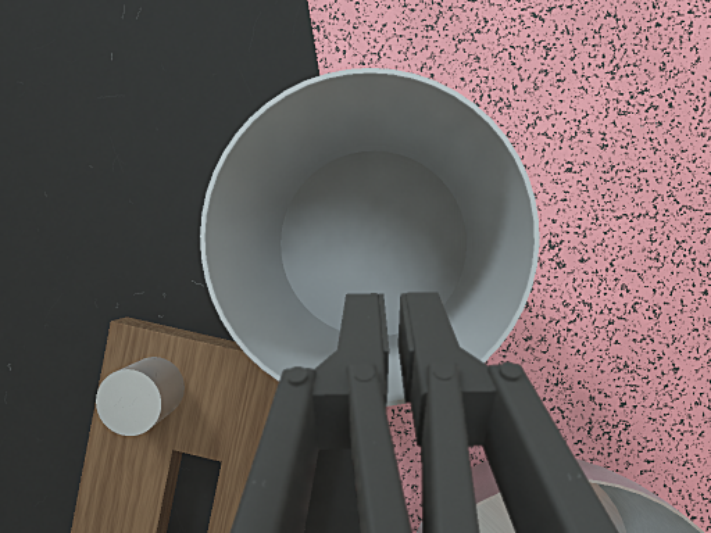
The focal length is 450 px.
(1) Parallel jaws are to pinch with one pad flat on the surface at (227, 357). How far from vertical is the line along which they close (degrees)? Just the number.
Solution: 1
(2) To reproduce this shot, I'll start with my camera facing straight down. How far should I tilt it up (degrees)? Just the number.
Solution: 4
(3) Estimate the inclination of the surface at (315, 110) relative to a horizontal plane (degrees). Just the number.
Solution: 90
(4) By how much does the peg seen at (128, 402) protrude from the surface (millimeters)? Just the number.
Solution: 27
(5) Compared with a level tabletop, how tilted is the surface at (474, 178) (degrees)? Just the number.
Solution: 89
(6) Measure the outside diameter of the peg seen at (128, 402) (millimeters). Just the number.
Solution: 35
